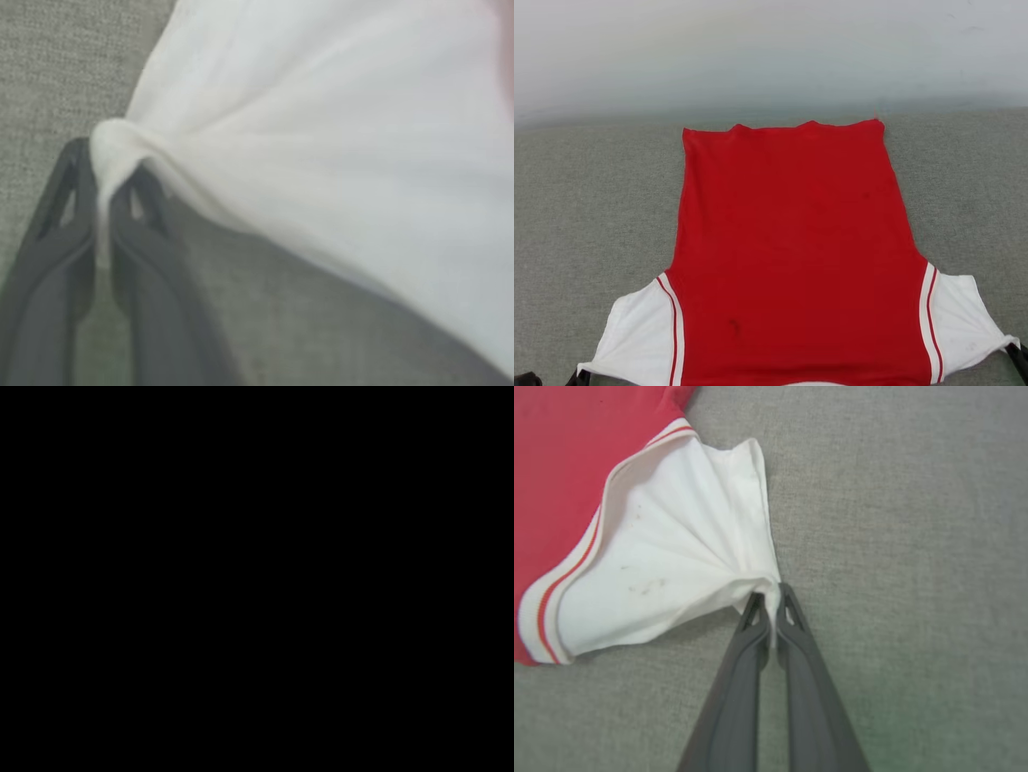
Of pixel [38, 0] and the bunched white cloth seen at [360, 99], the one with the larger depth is the bunched white cloth seen at [360, 99].
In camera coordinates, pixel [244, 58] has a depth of 142mm.
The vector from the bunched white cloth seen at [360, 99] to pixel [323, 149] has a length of 20mm.
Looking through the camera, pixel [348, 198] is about 141mm away.
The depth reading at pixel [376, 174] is 147mm.
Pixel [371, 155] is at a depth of 148mm.
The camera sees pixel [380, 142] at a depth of 150mm.
